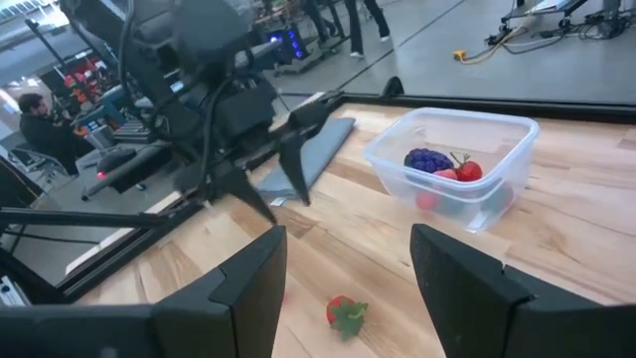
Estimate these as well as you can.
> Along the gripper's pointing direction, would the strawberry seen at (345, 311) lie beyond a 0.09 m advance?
Yes
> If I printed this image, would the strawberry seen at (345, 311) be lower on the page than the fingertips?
Yes
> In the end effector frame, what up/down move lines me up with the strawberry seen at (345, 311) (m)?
Down: 0.176 m
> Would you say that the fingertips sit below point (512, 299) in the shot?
No
